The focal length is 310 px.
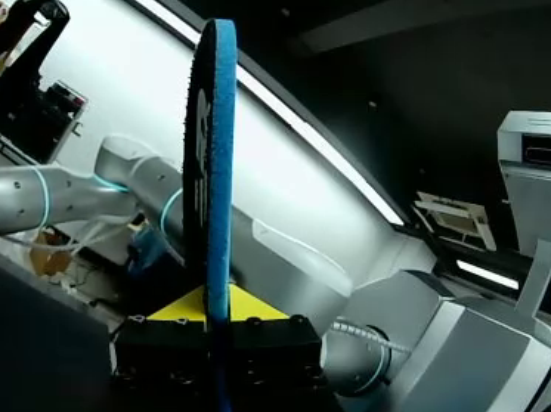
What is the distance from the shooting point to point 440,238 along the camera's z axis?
13.473ft

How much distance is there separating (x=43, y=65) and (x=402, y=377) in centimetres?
329.9

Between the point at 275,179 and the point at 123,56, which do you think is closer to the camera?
the point at 123,56

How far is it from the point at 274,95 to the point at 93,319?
2749mm

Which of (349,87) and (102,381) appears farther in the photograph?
(349,87)

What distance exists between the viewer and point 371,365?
0.424 meters

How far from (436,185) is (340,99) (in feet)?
5.930

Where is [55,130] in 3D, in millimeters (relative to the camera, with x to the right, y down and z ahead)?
(-1785, -582, 2036)

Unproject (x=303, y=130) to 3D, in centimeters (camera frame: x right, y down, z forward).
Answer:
(33.1, -84.4, 347.6)

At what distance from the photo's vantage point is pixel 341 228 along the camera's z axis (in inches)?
174.40

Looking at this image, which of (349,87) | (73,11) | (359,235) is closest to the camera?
(73,11)

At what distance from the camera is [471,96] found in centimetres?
233.2

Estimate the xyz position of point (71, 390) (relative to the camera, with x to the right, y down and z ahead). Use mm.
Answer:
(-424, 439, 500)

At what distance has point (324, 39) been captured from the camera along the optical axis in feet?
8.146

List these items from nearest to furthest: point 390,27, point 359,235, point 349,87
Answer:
point 390,27, point 349,87, point 359,235

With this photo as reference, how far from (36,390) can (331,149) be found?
11.529 feet

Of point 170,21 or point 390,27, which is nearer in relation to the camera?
point 390,27

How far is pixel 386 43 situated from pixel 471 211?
1881 mm

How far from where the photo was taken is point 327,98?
338.0cm

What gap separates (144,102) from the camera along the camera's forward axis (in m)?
2.731

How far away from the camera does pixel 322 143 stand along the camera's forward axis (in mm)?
3555

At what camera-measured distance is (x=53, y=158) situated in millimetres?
2168

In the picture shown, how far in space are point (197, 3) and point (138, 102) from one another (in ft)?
3.746
